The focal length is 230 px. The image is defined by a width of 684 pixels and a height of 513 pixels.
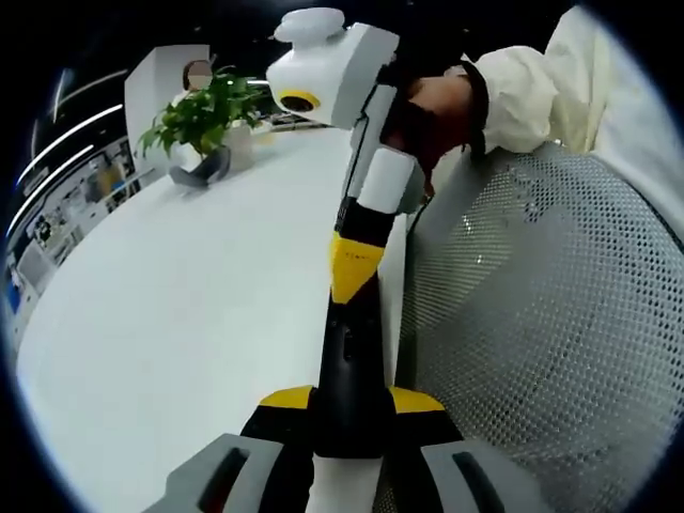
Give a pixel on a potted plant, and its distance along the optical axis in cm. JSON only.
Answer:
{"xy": [198, 128], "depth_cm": 37.9}

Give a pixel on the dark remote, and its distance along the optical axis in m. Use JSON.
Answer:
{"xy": [351, 374], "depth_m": 0.105}

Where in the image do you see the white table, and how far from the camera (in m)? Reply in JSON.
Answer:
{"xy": [182, 321], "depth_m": 0.155}

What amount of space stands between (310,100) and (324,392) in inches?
6.56

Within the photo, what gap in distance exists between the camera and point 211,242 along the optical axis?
0.245 meters

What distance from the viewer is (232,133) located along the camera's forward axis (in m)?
0.436

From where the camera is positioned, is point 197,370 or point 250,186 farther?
point 250,186

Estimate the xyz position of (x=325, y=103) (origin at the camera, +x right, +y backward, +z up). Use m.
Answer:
(-0.018, -0.108, 0.105)

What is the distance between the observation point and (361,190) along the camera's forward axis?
0.318 ft

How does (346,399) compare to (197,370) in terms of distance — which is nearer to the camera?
(346,399)

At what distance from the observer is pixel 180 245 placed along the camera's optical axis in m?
0.246

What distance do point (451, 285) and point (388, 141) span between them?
4.37 inches

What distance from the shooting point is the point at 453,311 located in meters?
0.144

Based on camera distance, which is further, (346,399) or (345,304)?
(345,304)

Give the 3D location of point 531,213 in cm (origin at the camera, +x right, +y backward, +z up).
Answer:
(10.6, -10.1, 3.7)

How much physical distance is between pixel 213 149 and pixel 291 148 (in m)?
0.313

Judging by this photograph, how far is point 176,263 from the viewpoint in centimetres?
21.6

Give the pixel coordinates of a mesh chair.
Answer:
[534,342]

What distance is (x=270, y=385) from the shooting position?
12.4 cm

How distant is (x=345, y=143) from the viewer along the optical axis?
0.697 meters

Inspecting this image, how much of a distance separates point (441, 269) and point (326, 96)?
15.0cm
